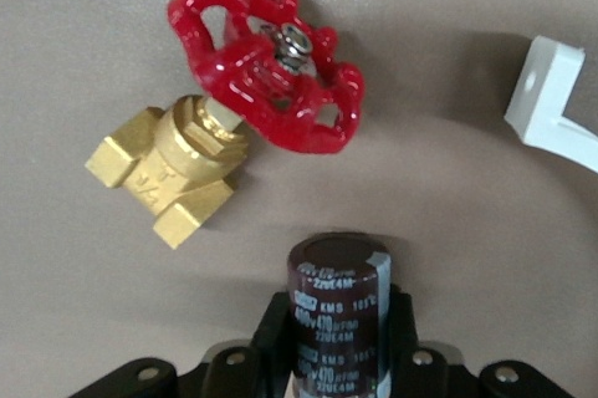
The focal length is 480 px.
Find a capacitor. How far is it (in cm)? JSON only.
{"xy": [340, 271], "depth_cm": 13.0}
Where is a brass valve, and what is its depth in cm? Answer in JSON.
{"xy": [174, 157], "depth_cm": 12.2}
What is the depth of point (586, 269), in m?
0.15
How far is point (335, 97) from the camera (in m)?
0.12
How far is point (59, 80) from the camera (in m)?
0.15
